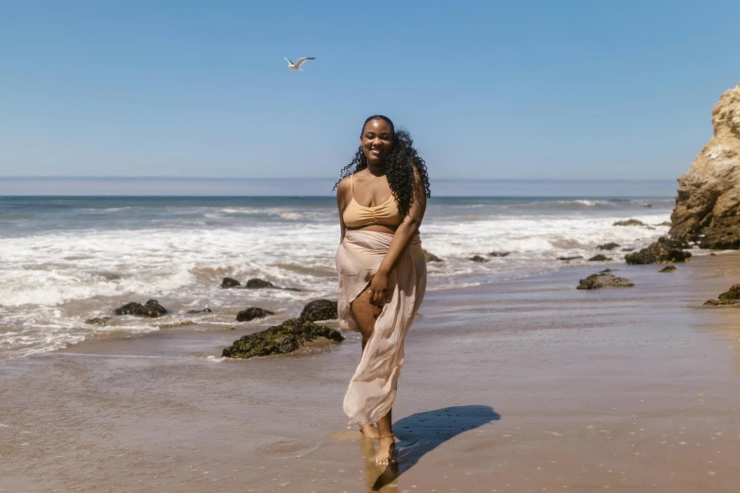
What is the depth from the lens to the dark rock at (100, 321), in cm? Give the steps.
Opposite edges: (85, 320), (112, 318)
Physical size across the view ≈ 34.7 cm
Apparent size = √((112 − 85)² + (320 − 318)²) = 27 px
Focal length ≈ 740 px
Depth = focal length × physical size / apparent size = 740 × 34.7 / 27 = 951.0 cm
